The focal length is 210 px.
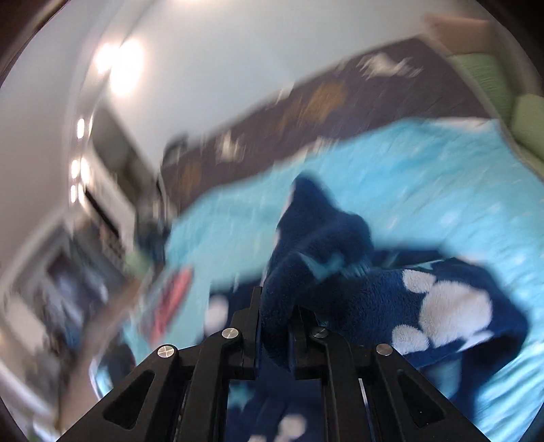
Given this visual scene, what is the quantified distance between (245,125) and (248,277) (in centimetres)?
98.6

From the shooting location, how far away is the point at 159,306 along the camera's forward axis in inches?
23.37

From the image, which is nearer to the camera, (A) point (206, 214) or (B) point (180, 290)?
(B) point (180, 290)

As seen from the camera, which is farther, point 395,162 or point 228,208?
point 228,208

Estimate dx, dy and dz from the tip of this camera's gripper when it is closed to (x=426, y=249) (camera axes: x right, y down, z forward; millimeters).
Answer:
(224, -20, 123)

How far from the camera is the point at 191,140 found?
128.6 centimetres

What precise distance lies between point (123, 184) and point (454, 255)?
4.099m

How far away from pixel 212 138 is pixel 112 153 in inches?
104.11

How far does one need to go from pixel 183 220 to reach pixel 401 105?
1.266 m

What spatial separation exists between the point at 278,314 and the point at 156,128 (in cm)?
183.9

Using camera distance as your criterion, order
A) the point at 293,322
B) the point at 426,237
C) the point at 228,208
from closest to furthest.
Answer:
the point at 293,322 → the point at 426,237 → the point at 228,208

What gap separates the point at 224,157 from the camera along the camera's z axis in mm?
1127

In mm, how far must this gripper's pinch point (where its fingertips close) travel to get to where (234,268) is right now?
377

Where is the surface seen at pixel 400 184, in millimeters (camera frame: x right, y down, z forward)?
(355, -151, 503)

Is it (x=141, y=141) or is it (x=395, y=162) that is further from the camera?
(x=141, y=141)

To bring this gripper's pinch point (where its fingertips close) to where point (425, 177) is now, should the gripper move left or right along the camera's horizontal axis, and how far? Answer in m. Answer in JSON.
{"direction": "right", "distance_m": 0.423}

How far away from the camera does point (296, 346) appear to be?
0.073 metres

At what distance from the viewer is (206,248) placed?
0.864 metres

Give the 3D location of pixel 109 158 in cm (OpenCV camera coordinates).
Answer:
(-262.6, -127.7, 242.8)

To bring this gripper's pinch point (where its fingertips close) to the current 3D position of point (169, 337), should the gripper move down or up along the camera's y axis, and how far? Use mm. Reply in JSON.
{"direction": "down", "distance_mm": 194}

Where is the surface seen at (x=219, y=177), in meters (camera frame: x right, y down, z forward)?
(-0.307, -0.339, 1.131)

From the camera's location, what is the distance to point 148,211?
3.996 ft

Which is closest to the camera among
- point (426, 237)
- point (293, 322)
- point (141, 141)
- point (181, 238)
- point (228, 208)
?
point (293, 322)

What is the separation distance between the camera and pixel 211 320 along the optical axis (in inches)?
13.61

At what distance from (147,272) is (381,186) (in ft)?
4.574

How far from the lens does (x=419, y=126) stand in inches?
19.61

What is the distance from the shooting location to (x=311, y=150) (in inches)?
29.31
